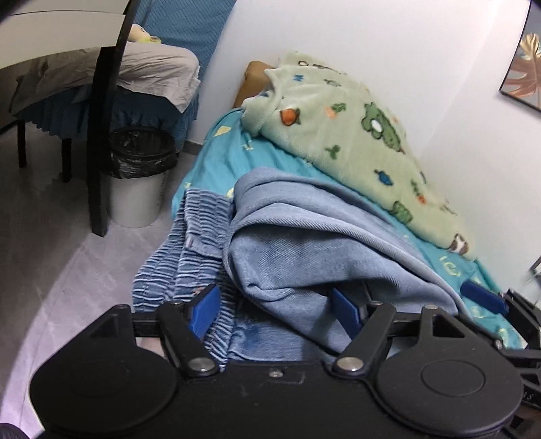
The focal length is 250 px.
> The teal bed sheet @ (216, 159) is it farther from camera than the surface at (104, 246)?
Nope
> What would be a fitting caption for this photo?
Robot gripper facing rumpled clothes in a bedroom
> Which one is closer to the lens, the surface at (235, 105) or the surface at (157, 162), in this image? Reply in plain English.
The closer one is the surface at (157, 162).
> Estimate the distance from the camera to the point @ (355, 135). Reply in plain English.
Estimated at 0.608 m.
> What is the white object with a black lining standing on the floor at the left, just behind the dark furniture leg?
A trash bin
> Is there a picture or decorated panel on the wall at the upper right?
Yes, part of one shows at the upper right edge.
